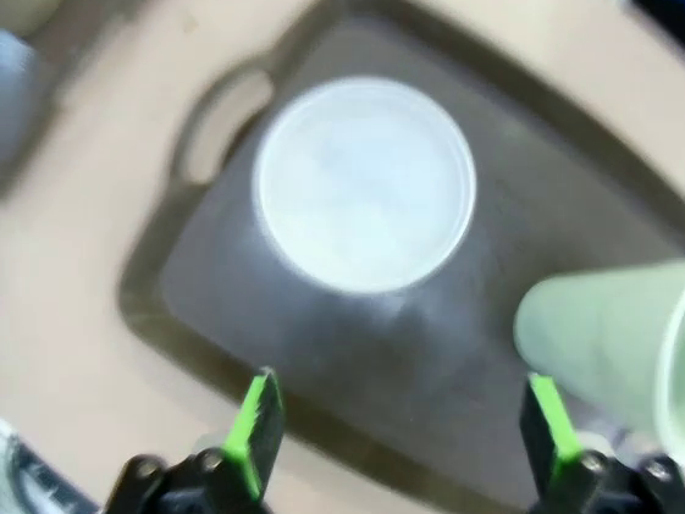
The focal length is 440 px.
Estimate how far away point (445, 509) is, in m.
0.260
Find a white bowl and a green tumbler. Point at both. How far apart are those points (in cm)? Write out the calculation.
White bowl: at (364, 183), depth ≈ 25.1 cm
Green tumbler: at (647, 344), depth ≈ 14.2 cm
Offset in the image plane ≈ 13.4 cm
Depth offset = 25.1 − 14.2 = 10.9 cm
Total distance = √(offset in the image plane² + depth offset²) = √(13.4² + 10.9²) = 17.3 cm
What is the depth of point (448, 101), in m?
0.286
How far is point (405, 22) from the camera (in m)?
0.276
